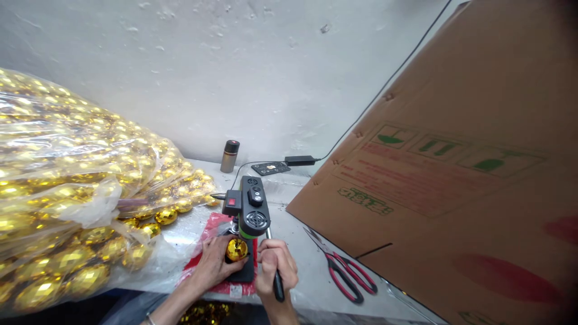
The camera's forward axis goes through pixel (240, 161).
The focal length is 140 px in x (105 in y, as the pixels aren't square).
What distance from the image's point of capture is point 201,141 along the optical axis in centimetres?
73.7

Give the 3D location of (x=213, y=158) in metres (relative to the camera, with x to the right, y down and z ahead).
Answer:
(-0.156, -0.026, 0.818)

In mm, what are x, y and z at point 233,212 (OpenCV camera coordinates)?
(-14, 125, 267)

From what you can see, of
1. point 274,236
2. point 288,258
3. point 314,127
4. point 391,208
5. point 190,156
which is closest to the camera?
point 288,258

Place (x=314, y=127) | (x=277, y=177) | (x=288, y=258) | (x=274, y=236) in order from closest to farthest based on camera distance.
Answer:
1. (x=288, y=258)
2. (x=274, y=236)
3. (x=277, y=177)
4. (x=314, y=127)

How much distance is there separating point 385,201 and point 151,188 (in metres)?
0.584

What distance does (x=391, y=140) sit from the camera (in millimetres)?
282

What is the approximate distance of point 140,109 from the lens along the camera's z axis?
63.2 cm

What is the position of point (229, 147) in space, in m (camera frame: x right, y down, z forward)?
(-0.050, -0.085, 0.601)

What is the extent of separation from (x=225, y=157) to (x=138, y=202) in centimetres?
39.5

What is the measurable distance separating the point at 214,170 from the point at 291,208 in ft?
1.323

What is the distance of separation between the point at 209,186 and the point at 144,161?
0.234 m

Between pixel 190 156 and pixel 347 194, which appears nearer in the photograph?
pixel 347 194

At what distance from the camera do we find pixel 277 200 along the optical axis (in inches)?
22.44

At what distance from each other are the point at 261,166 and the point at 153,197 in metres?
0.377

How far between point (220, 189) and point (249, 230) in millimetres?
292

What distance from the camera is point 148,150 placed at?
46.6cm

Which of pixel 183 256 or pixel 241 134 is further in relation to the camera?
pixel 241 134

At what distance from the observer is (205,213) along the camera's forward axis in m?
0.461

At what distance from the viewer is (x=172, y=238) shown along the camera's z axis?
1.238 ft

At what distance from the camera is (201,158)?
824mm

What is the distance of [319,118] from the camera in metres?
0.653
